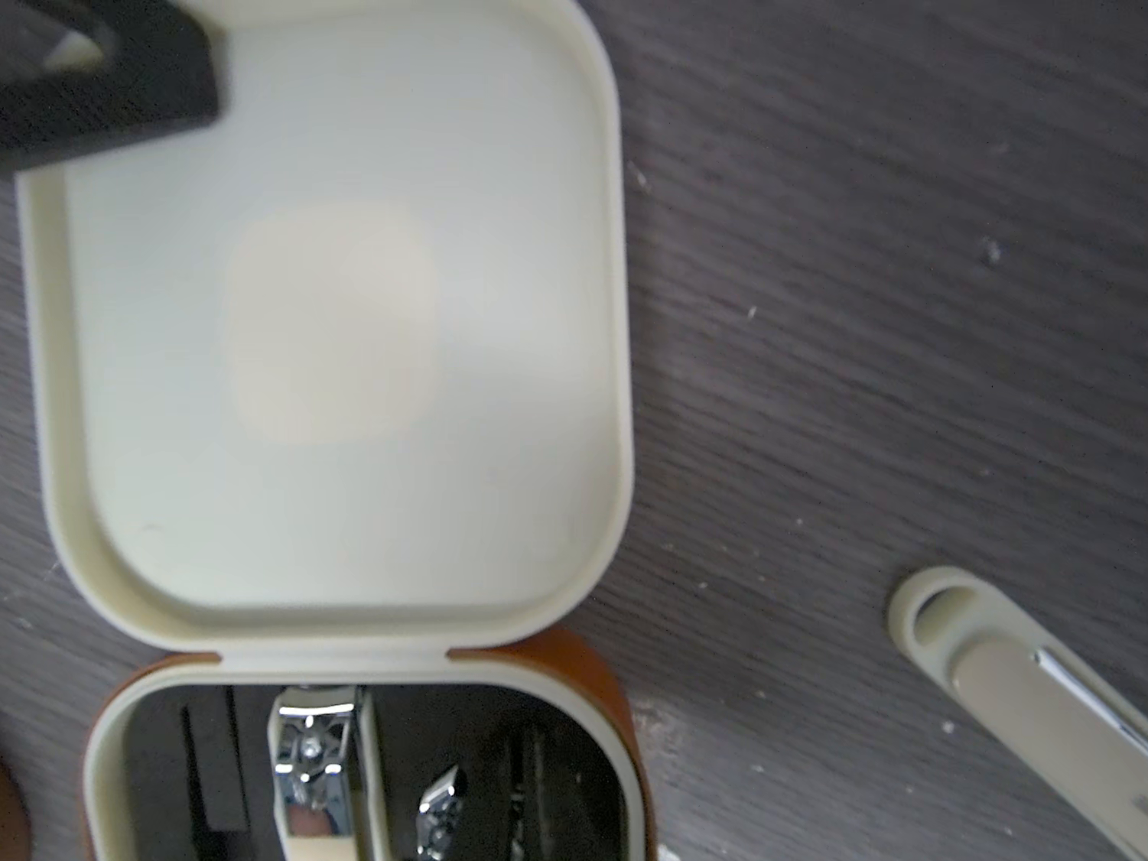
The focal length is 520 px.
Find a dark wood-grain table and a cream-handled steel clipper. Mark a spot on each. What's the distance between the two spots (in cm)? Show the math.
Dark wood-grain table: at (934, 237), depth ≈ 8.7 cm
Cream-handled steel clipper: at (1094, 755), depth ≈ 8.9 cm
Offset in the image plane ≈ 8.8 cm
Depth offset = 8.9 − 8.7 = 0.2 cm
Total distance = √(offset in the image plane² + depth offset²) = √(8.8² + 0.2²) = 8.8 cm
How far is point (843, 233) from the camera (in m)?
0.088
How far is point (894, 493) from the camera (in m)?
0.094
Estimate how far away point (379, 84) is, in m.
0.083
